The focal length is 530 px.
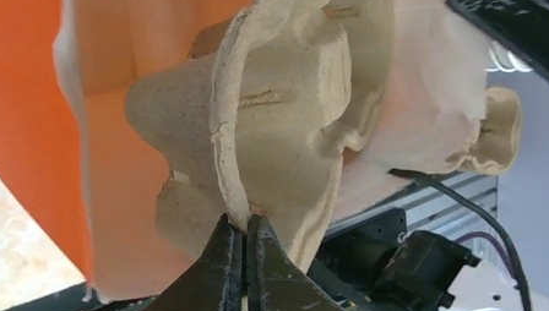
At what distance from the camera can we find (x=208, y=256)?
0.109 metres

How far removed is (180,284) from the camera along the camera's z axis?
0.093m

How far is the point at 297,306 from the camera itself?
84mm

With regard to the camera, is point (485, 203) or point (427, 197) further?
point (485, 203)

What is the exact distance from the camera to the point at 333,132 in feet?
0.690

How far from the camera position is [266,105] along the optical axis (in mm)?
184

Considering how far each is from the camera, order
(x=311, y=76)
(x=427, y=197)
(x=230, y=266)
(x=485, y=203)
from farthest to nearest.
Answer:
1. (x=485, y=203)
2. (x=427, y=197)
3. (x=311, y=76)
4. (x=230, y=266)

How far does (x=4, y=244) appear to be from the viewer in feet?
1.264

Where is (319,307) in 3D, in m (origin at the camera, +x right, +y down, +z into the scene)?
(0.007, 0.024, 0.084)

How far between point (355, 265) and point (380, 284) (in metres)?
0.055

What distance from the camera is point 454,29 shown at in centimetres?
26.7

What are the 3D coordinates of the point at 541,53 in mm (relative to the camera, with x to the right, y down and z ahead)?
(119, -46, 242)

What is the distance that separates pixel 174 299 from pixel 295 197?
0.350ft

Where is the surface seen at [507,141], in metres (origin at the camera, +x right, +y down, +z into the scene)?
(0.291, -0.018, 0.677)

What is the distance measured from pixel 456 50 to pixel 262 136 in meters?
0.133

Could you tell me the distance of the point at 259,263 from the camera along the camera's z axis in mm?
105

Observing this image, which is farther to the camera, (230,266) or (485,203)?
(485,203)

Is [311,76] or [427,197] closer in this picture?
[311,76]

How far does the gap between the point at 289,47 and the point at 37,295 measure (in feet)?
1.089

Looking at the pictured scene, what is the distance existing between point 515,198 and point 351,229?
32.1 centimetres

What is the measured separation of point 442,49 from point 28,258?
33.1 cm

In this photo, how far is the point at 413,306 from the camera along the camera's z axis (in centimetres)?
48.5

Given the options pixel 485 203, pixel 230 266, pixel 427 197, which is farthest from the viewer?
pixel 485 203
